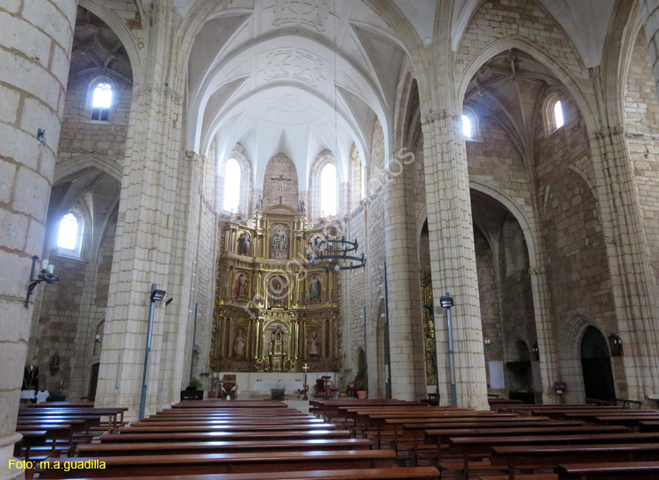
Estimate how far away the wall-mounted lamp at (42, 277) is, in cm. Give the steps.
Opposite edges: (36, 255), (27, 308)
Real size ≈ 39.2 cm
Size in the image = √((36 - 27)² + (308 - 255)²) = 54 px
Focal length ≈ 480 px
Depth = focal length × real size / size in the image = 480 × 39.2 / 54 = 348.4 cm
